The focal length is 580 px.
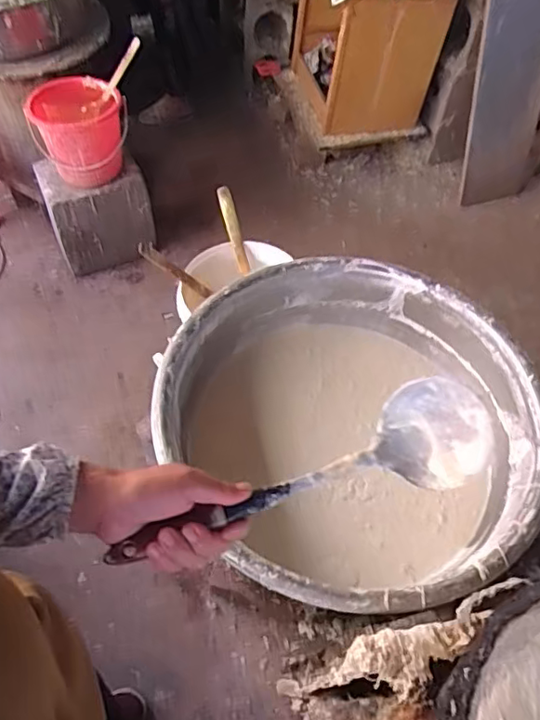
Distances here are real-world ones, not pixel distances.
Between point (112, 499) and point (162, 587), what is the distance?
105.1cm

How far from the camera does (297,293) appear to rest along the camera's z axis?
1.046m

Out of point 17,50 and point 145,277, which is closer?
point 17,50

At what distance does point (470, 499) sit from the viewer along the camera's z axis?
3.037 feet

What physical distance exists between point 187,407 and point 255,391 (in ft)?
0.431

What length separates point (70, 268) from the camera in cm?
183.2

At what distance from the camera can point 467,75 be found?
216.9 centimetres

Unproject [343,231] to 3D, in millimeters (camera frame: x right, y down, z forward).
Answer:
(250, -437, 2007)

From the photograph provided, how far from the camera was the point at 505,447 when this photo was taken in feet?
3.055

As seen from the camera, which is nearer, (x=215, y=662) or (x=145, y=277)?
(x=215, y=662)

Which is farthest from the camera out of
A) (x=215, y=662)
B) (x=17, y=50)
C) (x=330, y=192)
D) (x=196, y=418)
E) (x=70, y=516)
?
(x=330, y=192)

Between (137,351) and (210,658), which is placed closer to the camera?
(210,658)

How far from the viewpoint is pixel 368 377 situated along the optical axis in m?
1.006

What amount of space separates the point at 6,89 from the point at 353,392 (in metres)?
1.281

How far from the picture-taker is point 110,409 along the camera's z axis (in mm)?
1529

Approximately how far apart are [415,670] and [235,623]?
0.749m

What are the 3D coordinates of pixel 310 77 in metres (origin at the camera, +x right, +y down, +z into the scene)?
(0.159, -1.108, 2.327)

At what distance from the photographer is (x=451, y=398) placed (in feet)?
1.641

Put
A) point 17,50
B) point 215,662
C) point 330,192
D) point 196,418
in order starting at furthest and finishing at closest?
point 330,192, point 17,50, point 215,662, point 196,418

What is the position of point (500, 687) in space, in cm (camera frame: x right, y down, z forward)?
(20.0, 28.5, 49.4)

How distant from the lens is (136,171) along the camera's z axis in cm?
174.8

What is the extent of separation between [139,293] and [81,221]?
0.277 meters

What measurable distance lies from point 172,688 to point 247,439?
0.637 metres
